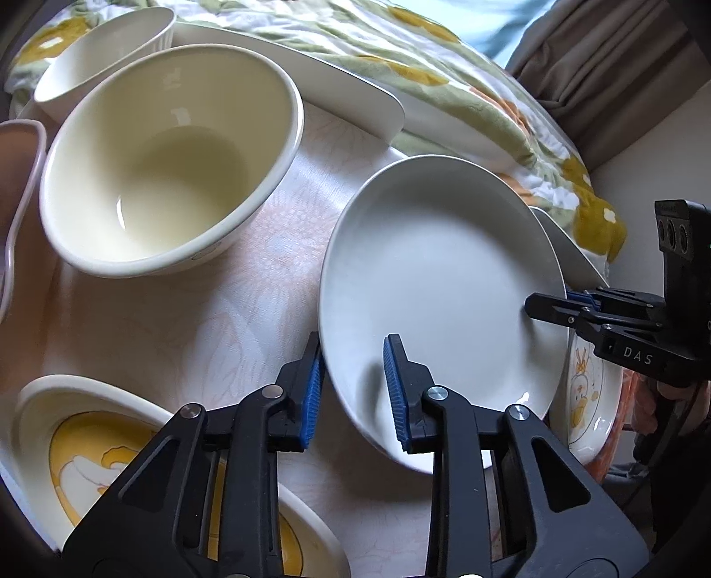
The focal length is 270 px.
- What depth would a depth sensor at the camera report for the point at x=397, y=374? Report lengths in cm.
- 9 centimeters
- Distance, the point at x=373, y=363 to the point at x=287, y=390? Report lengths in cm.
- 5 centimeters
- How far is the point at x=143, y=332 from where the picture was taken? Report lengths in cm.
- 10 centimeters
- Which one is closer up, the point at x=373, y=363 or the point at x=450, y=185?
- the point at x=373, y=363
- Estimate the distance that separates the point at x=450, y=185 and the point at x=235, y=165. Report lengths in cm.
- 12 centimeters
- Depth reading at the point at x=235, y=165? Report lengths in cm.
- 12 centimeters
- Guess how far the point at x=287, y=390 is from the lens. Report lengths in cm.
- 8 centimeters
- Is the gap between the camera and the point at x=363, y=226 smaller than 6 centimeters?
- no
